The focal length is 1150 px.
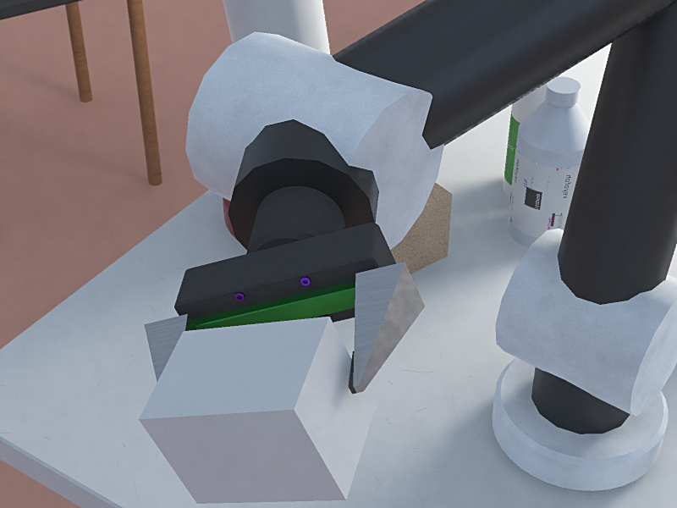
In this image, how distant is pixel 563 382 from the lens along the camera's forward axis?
83.8 cm

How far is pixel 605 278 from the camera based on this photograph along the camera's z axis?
2.566ft

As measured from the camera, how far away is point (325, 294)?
0.54 m

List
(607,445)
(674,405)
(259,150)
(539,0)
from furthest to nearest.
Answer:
(674,405), (607,445), (539,0), (259,150)

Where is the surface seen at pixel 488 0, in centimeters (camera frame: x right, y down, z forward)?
(8.3, -14.1, 64.1)

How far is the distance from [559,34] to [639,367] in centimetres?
24.8

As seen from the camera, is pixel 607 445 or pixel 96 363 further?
pixel 96 363

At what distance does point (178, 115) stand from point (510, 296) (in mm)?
1815

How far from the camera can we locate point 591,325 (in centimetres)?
79.2

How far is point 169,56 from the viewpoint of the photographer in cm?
275.4

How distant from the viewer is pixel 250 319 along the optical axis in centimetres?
54.9

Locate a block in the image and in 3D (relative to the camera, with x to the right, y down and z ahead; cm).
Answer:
(261, 413), at (-3.1, 6.3, 45.5)

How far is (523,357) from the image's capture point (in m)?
0.84

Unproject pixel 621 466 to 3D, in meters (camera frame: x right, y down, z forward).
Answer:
(0.208, 0.156, 0.846)

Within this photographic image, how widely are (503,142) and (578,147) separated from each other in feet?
0.72

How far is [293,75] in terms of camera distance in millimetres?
623

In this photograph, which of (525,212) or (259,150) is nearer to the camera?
(259,150)

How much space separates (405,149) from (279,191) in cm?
8.3
